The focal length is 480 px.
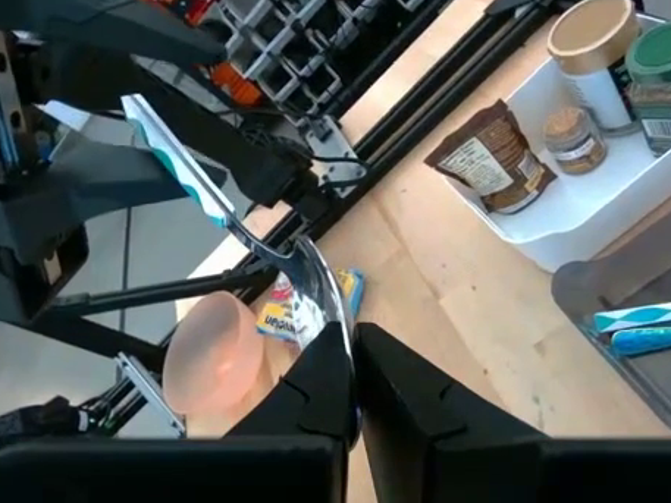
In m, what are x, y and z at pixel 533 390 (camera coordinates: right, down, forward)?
(0.161, 0.114, 0.396)

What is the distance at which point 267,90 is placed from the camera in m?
2.19

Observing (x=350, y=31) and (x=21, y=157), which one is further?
(x=350, y=31)

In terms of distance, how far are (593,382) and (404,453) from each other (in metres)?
0.36

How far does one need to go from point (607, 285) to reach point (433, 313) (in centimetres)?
16.8

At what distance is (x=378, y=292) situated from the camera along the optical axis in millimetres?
556

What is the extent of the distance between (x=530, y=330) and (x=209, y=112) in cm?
38.6

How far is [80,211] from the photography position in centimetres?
17.6

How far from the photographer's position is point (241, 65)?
2.10m

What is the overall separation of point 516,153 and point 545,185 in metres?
0.06

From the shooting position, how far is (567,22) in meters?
0.39

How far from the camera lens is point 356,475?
465 mm

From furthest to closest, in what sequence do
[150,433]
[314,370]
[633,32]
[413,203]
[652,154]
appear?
1. [150,433]
2. [413,203]
3. [652,154]
4. [633,32]
5. [314,370]

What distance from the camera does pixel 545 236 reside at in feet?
1.21

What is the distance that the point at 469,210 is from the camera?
524mm

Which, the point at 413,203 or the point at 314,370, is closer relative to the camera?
the point at 314,370

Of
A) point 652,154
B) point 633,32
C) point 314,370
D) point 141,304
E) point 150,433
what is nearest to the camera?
point 314,370

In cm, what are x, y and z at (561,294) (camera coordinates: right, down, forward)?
(15.6, 3.0, 33.9)

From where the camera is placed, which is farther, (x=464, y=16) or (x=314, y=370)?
(x=464, y=16)

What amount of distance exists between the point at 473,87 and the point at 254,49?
5.490 ft

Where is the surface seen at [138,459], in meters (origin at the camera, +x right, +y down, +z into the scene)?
(-0.014, 0.015, 0.033)

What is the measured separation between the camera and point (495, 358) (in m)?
0.43

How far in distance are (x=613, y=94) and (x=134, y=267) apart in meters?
3.33
